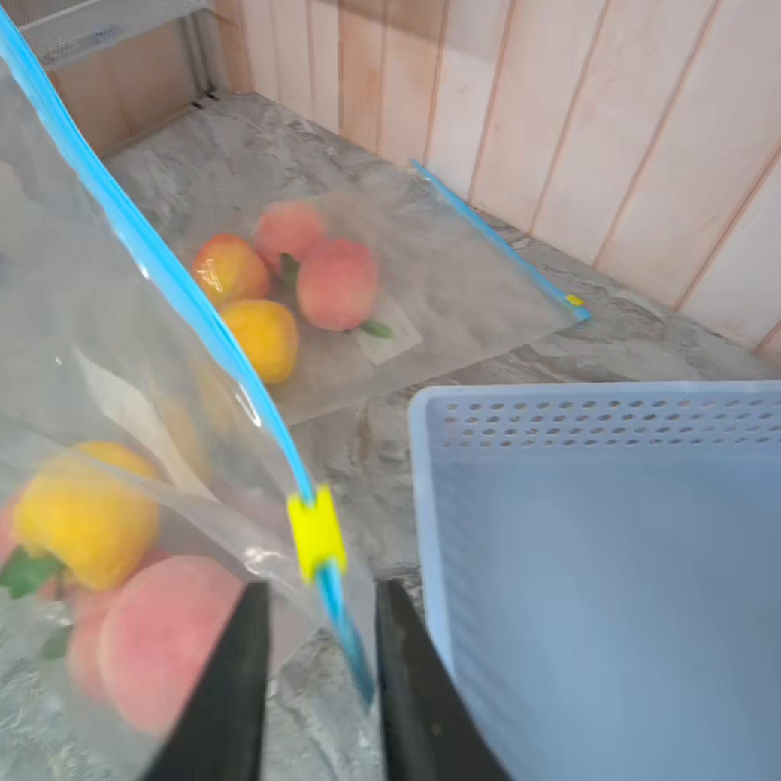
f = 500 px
[request] Ignoring left-right and up-down, how far ahead of the fingers along the approach axis is the pink-red peach at (337, 284)? Measure in inches. Roughly is fine. Use a full sentence.
[reply] In the gripper's forward direction, the gap from the tips to the pink-red peach at (337, 284) measures 13 inches.
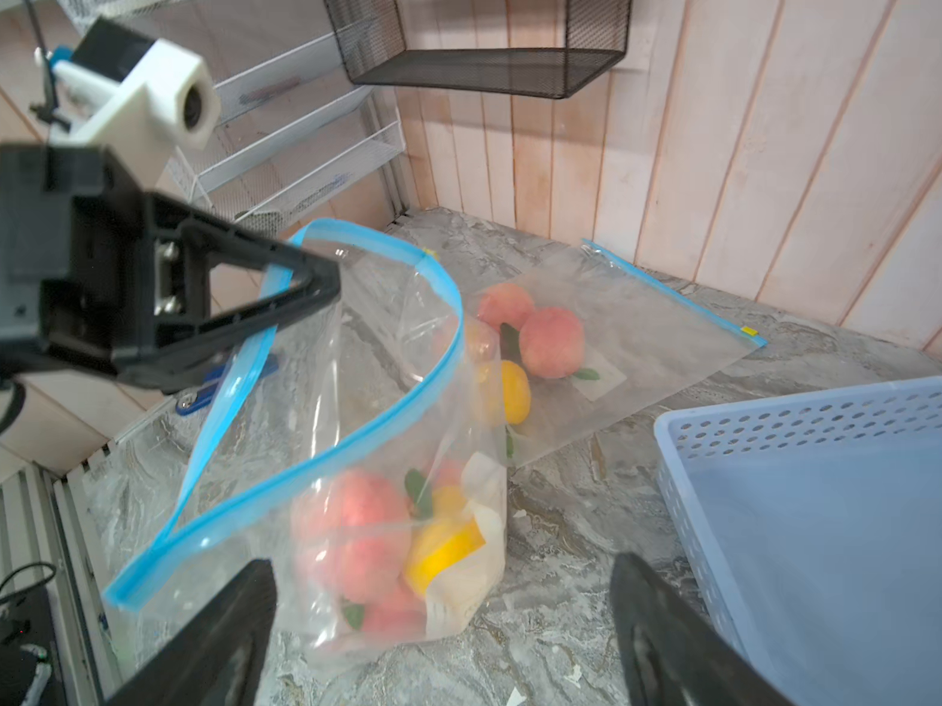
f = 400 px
[request] Ignoring left-right and up-down, how far ahead of the fingers along the approach axis is the pink-red peach at (554, 330)? Measure in inches. Roughly is fine. Use a full sentence.
[reply] In the gripper's forward direction, the gap from the tips to the pink-red peach at (554, 330) measures 14 inches.
